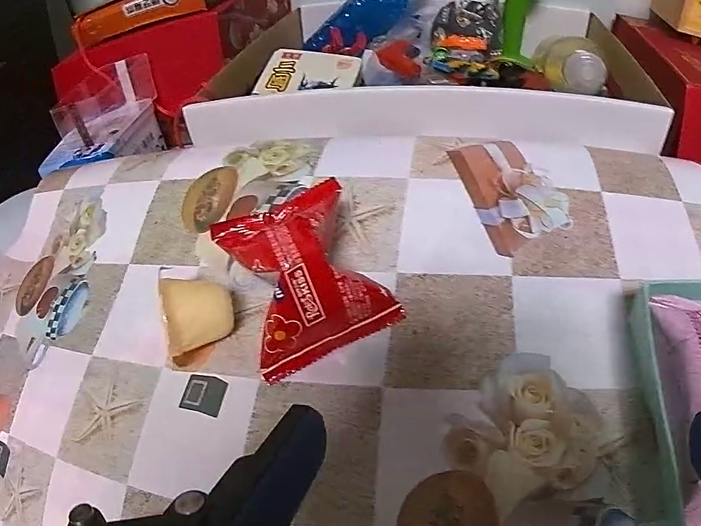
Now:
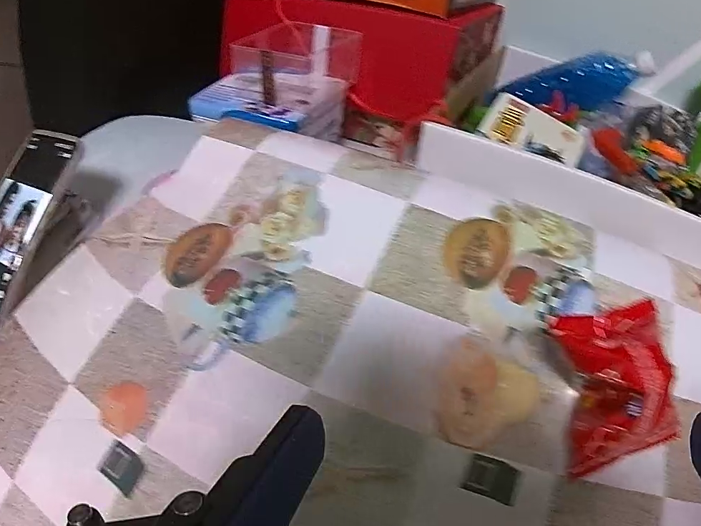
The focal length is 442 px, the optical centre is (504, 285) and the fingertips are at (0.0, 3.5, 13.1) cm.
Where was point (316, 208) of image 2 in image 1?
[100, 215]
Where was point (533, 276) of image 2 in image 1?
[254, 201]
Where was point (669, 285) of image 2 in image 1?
[407, 162]
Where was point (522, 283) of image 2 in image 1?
[243, 211]
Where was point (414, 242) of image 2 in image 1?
[163, 211]
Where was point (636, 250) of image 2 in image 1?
[379, 141]
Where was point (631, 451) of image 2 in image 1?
[338, 344]
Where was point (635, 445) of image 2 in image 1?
[339, 336]
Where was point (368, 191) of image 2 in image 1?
[134, 184]
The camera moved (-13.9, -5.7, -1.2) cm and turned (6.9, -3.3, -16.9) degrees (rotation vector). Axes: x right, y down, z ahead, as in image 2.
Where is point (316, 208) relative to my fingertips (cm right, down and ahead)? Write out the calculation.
Same point in image 1: (100, 215)
Lens distortion: too large to triangulate
Depth by eye ≈ 25.4 cm
Right of the camera ≈ -11.7 cm
Down from the camera ≈ -4.8 cm
From the fingertips = (right, down, depth) - fingertips = (-11.7, -4.8, 25.4) - (0.0, 3.5, 13.1) = (-11.7, -8.3, 12.3) cm
Would closing now pinch that exact spot? no
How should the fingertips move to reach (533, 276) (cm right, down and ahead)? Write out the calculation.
Same point in image 1: (254, 201)
Lens distortion: too large to triangulate
Depth by eye ≈ 26.4 cm
Right of the camera = (x - centre x) * depth / focal length = (533 - 504) * 26.4 / 442 = 1.7 cm
Down from the camera = (y - centre y) * depth / focal length = (276 - 285) * 26.4 / 442 = -0.5 cm
From the fingertips = (right, down, depth) - fingertips = (1.7, -0.5, 26.4) - (0.0, 3.5, 13.1) = (1.7, -4.0, 13.3) cm
Would closing now pinch that exact spot? no
